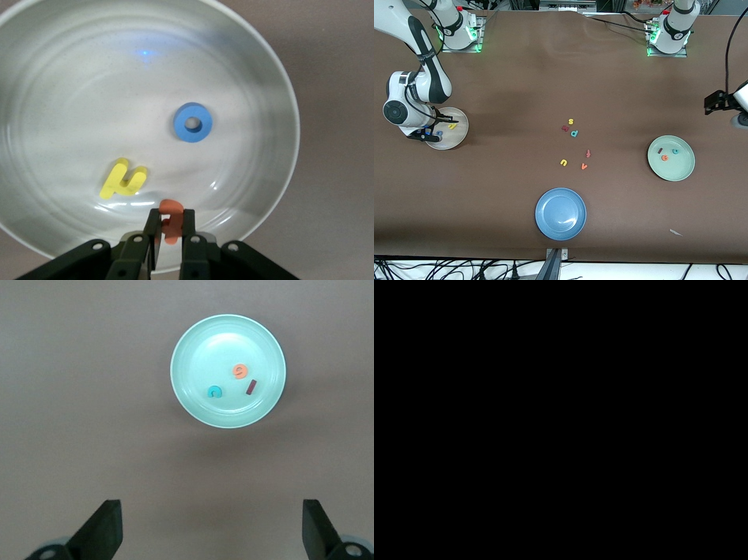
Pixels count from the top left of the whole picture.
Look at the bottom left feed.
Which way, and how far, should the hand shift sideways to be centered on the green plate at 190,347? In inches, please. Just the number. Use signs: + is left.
+2.5

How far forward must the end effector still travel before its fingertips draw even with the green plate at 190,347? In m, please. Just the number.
0.376

